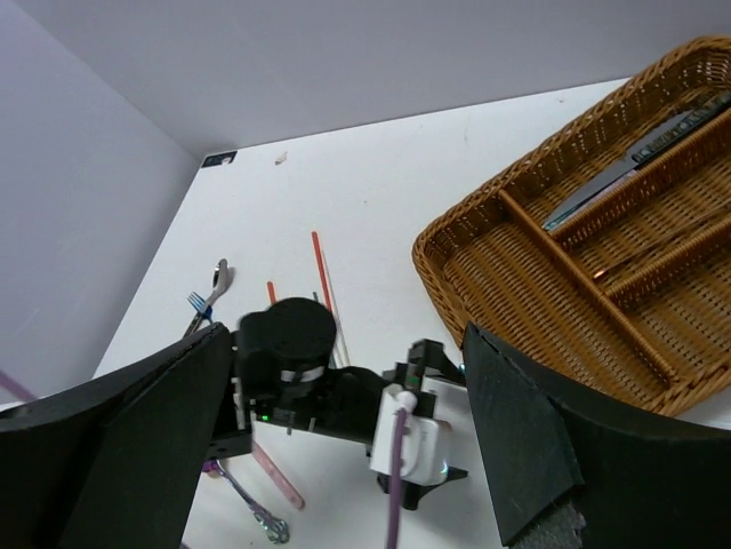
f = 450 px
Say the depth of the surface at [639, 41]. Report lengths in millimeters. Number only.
520
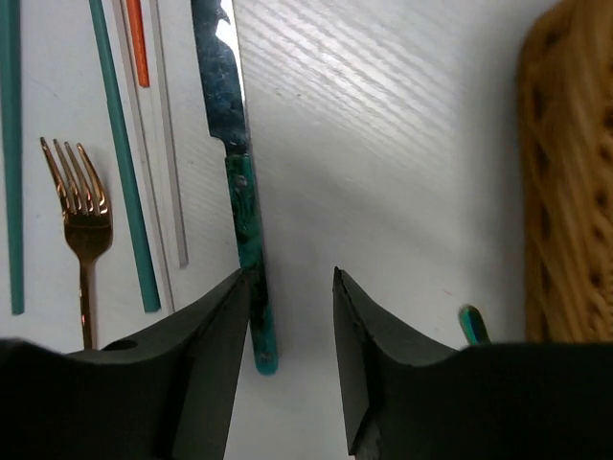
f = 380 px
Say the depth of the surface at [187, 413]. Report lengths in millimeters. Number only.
70
